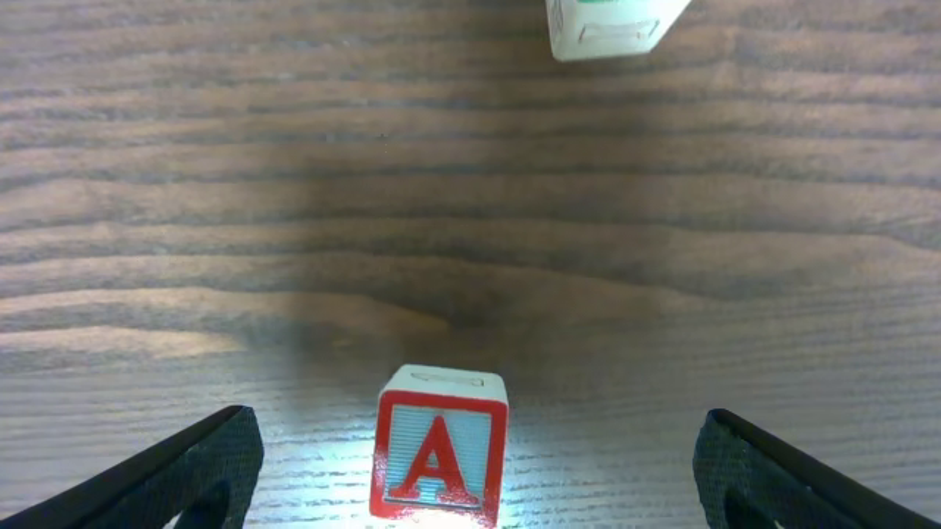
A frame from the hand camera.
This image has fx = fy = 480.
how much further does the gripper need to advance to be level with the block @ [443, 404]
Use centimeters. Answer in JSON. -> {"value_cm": 1.3}
